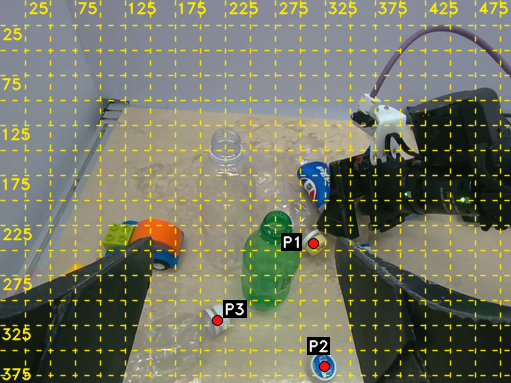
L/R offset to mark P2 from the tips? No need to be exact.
0.08 metres to the right
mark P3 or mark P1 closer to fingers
mark P3
